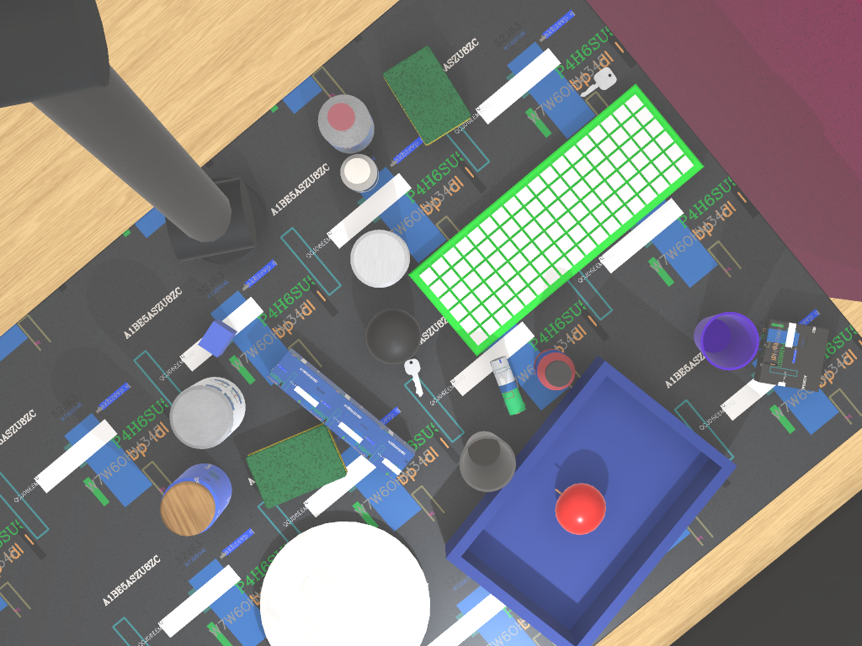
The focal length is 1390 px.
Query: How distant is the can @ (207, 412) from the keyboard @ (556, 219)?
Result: ~0.47 meters
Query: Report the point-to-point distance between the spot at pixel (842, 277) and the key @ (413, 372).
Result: ~0.91 meters
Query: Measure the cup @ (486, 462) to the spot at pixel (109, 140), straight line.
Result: ~0.76 meters
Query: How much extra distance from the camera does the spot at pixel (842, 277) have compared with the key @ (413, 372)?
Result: ~0.57 meters
